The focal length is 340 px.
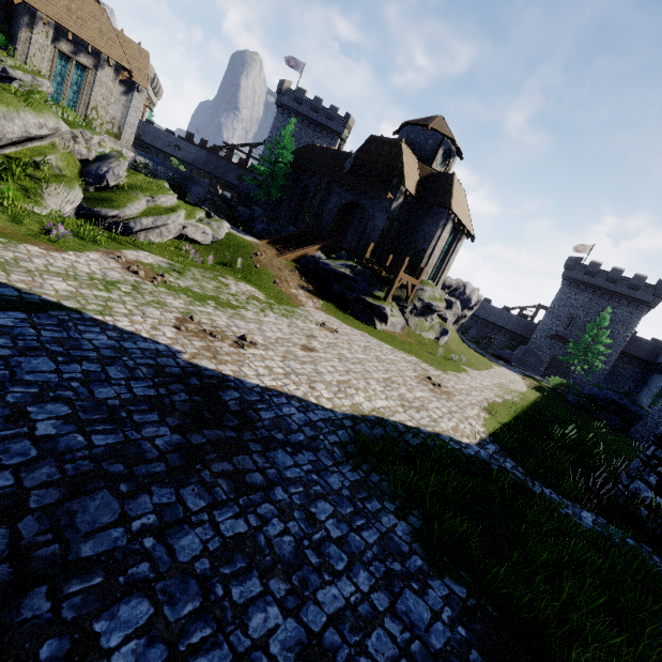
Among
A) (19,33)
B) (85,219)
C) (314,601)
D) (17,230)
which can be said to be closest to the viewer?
(314,601)

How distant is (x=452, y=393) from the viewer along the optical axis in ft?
47.3

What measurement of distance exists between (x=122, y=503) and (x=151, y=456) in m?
0.76

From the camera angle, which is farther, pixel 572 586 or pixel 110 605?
pixel 572 586

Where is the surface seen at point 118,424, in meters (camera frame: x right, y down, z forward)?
(-2.93, 1.28, 4.74)

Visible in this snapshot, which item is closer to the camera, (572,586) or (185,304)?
(572,586)

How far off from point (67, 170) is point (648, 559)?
23450mm

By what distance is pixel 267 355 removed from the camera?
9335 millimetres

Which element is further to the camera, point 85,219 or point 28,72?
point 28,72

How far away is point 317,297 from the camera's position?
21.5 meters

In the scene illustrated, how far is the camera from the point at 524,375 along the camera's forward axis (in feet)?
123

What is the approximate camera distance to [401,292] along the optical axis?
25.4 meters

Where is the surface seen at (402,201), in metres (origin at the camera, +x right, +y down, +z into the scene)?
(5.64, -10.21, 26.95)

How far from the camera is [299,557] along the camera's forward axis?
4.24 metres

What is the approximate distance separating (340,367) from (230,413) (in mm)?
5384

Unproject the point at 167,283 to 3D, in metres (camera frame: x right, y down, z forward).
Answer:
(-5.58, -1.61, 11.75)

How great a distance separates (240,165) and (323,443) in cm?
5680

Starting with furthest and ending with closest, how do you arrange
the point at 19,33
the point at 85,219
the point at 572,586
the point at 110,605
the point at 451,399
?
1. the point at 19,33
2. the point at 85,219
3. the point at 451,399
4. the point at 572,586
5. the point at 110,605

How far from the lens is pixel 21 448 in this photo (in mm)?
3822

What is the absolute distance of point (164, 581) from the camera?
3309 mm

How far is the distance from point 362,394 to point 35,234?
10.8 m

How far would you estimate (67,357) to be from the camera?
550 centimetres

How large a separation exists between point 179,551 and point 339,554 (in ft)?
6.79
